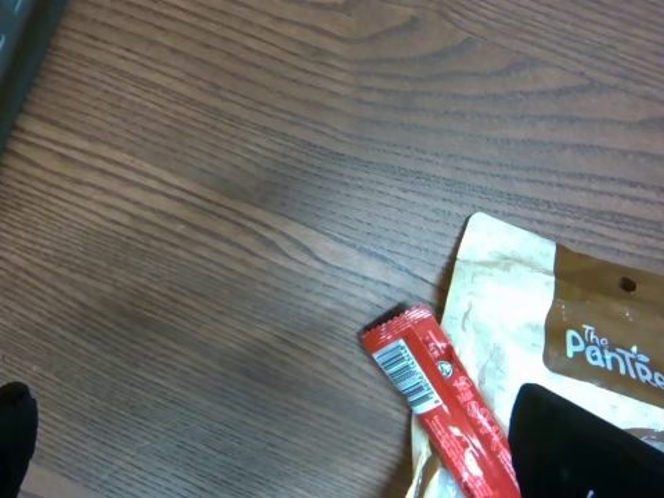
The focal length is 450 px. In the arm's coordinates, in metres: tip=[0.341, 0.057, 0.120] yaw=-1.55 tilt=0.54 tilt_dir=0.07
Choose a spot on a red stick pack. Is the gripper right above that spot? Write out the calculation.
Red stick pack: at (408, 346)
Where the gripper would land: (272, 339)
Gap right in the picture ≈ 0.063 m
Gap up in the picture ≈ 0.000 m
Picture right, in the arm's axes = (cos(yaw), sin(yaw)) = (cos(-1.55), sin(-1.55)) = (0.021, -1.000)
Picture up, in the arm's axes = (-sin(yaw), cos(yaw)) = (1.000, 0.021)
Move = gap right × picture right + gap up × picture up = 0.063 × (0.021, -1.000) + 0.000 × (1.000, 0.021) = (0.001, -0.063) m
Goal = tip + move = (0.341, 0.057) + (0.001, -0.063) = (0.342, -0.006) m
Length of the move = √(0.001² + (-0.063)²) = 0.063 m
Lined up (within 0.02 m)? 0.063 ≥ 0.02, so no
